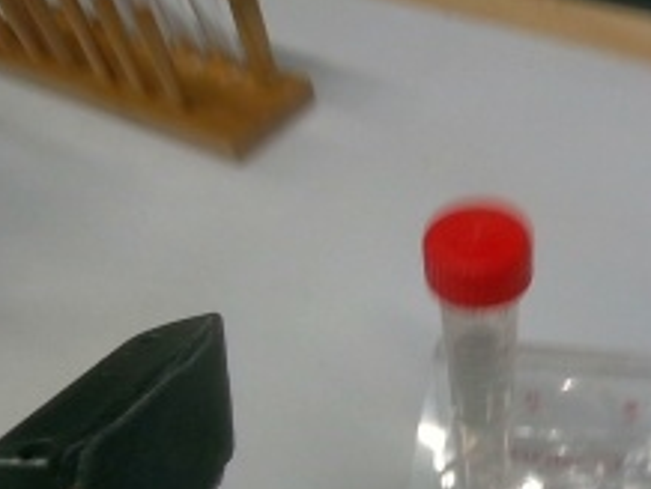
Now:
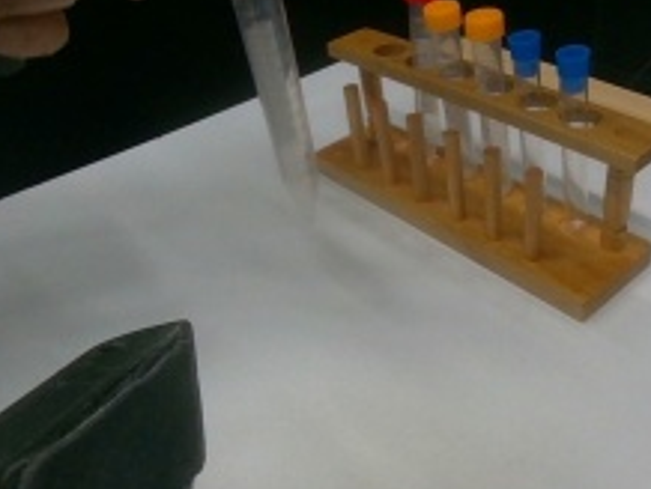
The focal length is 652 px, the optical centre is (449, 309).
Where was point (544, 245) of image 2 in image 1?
[191, 94]
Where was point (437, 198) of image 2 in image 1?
[84, 65]
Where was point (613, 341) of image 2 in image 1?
[267, 177]
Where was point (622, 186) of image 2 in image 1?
[244, 13]
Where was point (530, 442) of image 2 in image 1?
[170, 283]
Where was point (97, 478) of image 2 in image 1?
on the gripper
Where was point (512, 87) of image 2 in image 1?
out of view
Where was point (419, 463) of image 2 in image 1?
[52, 324]
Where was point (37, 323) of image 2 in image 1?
out of view
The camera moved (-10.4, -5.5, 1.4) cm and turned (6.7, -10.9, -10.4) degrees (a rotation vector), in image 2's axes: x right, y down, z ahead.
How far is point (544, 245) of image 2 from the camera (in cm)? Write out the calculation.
In image 1: (191, 94)
Lens distortion: small
With the camera's turn undone = (191, 94) rotated by (-6.7, 10.9, 10.4) degrees = (364, 155)
Disparity in x = 364 - 544 = -180 px
Pixels from centre = 364 - 449 = -85 px
Depth = (focal length * move right - pixels from centre * move ahead) / disparity = (652 * (-10.4) - (-85) * 1.4) / (-180) = (-6780.8 - (-119)) / (-180) = -6661.8 / (-180) = 37.0 cm
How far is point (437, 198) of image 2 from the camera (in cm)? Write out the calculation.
In image 1: (84, 65)
Lens distortion: small
With the camera's turn undone = (84, 65) rotated by (-6.7, 10.9, 10.4) degrees = (279, 119)
Disparity in x = 279 - 437 = -158 px
Pixels from centre = 279 - 449 = -170 px
Depth = (focal length * move right - pixels from centre * move ahead) / disparity = (652 * (-10.4) - (-170) * 1.4) / (-158) = (-6780.8 - (-238)) / (-158) = -6542.8 / (-158) = 41.4 cm
